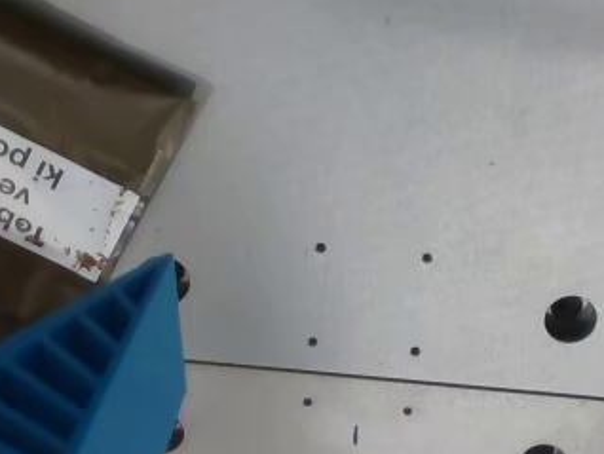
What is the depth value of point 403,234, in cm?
Maybe 38 cm.

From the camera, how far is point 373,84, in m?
Point 373,84 sits about 0.36 m away.

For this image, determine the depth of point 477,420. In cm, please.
Around 41 cm.

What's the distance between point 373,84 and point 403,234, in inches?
About 2 in apart.

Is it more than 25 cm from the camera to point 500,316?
yes

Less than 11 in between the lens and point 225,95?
no

